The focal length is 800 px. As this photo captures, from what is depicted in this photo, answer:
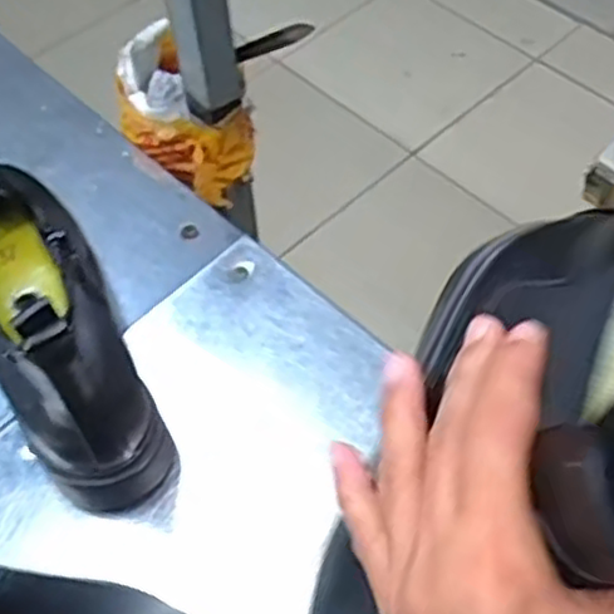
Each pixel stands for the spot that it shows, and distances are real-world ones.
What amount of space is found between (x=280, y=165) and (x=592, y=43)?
0.711 meters

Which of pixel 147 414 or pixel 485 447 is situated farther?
pixel 147 414

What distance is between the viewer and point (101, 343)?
0.390m

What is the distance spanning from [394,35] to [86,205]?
4.469ft

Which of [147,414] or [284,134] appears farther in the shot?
[284,134]

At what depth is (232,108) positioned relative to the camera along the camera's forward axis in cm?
58.8

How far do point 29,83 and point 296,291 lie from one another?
1.007ft

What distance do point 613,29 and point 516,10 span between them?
20.9 cm

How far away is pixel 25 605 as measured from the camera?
0.345m

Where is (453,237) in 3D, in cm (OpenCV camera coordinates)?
(28.3, -13.2, 156.9)

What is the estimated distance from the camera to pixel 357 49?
5.778 ft

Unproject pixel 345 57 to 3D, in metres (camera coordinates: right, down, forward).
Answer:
(0.082, -0.526, 1.746)

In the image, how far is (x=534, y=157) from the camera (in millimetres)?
1618

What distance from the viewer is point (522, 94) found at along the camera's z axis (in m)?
1.704

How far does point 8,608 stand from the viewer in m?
0.339

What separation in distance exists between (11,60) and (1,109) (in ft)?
0.186

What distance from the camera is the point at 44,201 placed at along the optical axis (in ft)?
1.788

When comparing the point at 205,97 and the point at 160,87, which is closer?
the point at 205,97

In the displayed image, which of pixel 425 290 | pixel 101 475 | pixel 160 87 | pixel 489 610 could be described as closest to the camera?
pixel 489 610

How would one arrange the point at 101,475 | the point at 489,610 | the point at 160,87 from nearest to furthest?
the point at 489,610, the point at 101,475, the point at 160,87

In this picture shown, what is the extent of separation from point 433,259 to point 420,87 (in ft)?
1.256

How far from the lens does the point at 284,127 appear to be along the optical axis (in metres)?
1.736

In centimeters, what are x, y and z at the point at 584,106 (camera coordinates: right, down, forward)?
(57.0, -41.1, 169.7)
